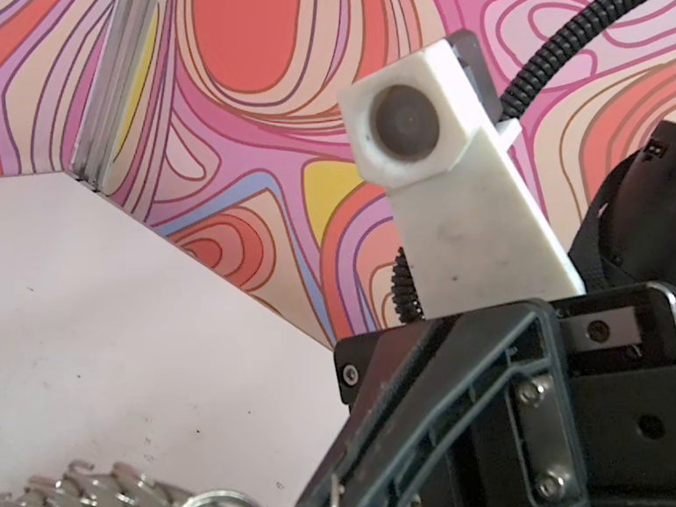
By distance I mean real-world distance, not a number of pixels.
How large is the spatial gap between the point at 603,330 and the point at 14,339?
17.23 inches

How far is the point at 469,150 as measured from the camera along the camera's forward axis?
0.169 metres

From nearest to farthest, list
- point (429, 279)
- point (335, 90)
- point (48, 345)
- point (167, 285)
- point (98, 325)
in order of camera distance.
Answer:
point (429, 279), point (48, 345), point (98, 325), point (167, 285), point (335, 90)

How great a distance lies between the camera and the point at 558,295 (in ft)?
0.576

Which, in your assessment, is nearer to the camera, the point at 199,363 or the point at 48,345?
the point at 48,345

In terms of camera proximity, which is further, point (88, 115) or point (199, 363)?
point (88, 115)

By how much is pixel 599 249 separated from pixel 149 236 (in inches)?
23.19

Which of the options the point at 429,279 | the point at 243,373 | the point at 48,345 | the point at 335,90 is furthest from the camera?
the point at 335,90

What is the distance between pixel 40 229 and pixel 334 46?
369 mm

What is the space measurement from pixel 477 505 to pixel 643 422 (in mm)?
47

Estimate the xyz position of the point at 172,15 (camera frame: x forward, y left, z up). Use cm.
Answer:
(74.0, 21.2, 28.7)

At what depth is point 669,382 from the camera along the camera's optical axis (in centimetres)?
14.8

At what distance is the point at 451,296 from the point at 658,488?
0.072 meters

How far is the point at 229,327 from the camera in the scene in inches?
23.74

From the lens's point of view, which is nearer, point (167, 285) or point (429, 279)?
point (429, 279)

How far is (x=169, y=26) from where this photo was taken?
0.744 metres

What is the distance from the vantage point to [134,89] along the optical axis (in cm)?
78.2

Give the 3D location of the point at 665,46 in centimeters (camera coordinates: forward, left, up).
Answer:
(54.6, -30.3, 18.1)

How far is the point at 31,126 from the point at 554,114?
0.608 metres

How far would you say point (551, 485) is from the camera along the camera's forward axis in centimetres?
14.5

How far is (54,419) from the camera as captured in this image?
1.327 ft

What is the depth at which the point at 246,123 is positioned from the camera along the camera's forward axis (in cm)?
72.5

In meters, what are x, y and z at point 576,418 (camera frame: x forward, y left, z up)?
(0.159, -0.063, -0.040)
